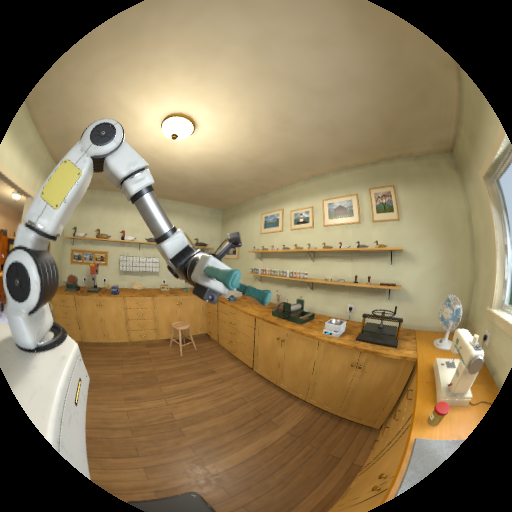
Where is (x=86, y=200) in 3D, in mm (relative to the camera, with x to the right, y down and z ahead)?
(-3026, -991, 1781)

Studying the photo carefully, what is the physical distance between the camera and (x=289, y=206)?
2.282 m

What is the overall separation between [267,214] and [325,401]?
2566mm

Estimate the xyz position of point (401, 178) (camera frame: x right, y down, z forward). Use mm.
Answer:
(1485, -791, 1127)

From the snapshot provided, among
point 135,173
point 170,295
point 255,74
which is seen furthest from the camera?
point 170,295

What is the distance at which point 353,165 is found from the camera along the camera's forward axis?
151.9 centimetres

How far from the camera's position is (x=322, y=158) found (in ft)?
4.989

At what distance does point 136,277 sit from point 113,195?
159.8 centimetres

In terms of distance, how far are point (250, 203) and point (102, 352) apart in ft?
11.721

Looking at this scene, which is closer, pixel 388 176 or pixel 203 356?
pixel 388 176

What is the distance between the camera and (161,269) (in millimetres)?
2851

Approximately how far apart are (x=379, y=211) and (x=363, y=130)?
31.98 inches

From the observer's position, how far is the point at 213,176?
2.097 metres

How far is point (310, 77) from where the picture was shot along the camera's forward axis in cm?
57.6

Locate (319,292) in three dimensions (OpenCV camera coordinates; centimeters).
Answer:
(75.4, 43.4, 186.9)

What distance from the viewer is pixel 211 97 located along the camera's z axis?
0.788 m

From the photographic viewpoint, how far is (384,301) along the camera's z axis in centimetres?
127.8

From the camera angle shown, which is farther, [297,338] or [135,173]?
[297,338]

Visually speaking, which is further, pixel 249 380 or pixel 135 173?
pixel 249 380

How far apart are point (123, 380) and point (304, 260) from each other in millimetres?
2734

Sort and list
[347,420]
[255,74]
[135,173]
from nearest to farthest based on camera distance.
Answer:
1. [135,173]
2. [255,74]
3. [347,420]

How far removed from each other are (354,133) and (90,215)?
389.5 centimetres

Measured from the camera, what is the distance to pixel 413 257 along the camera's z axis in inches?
42.53
